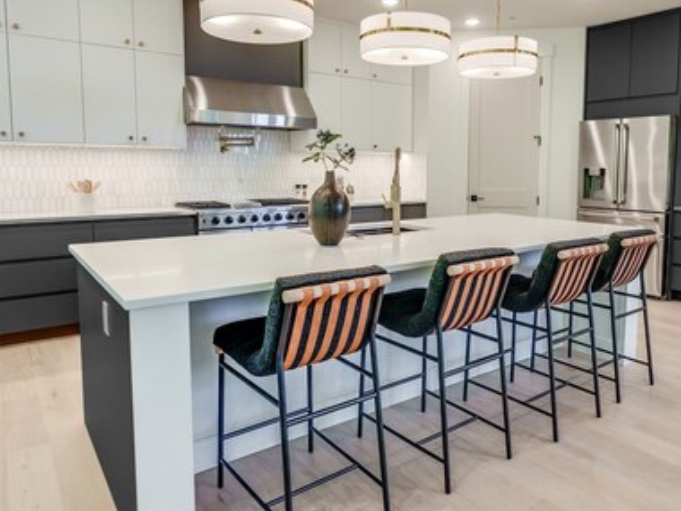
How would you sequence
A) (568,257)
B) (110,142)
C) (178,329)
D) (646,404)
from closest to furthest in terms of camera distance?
(178,329) → (568,257) → (646,404) → (110,142)

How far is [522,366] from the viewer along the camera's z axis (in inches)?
122

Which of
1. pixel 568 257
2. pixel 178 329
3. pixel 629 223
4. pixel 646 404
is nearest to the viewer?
pixel 178 329

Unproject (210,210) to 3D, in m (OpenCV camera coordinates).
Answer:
(-1.01, -0.36, 4.34)

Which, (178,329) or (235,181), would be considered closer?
(178,329)

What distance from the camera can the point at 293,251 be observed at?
2.41 meters

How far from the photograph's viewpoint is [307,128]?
4918 millimetres

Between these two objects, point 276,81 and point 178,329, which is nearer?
point 178,329

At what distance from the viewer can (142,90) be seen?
14.3ft

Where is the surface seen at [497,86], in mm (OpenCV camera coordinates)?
(1664, -1788, 5554)

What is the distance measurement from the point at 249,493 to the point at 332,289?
951mm

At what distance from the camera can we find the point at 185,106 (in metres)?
4.49

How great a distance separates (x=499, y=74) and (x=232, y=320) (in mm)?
2073

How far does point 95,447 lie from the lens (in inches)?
97.5

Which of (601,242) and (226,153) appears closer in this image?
(601,242)

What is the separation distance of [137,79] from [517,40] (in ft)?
9.74

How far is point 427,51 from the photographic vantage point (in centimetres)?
253

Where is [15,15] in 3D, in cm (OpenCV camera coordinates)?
(-226, -169, 383)

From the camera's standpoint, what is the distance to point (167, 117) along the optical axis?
176 inches

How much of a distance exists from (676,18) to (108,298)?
5.14 m

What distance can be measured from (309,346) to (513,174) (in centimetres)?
448

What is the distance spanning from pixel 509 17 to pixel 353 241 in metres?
3.48

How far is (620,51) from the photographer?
16.3 ft
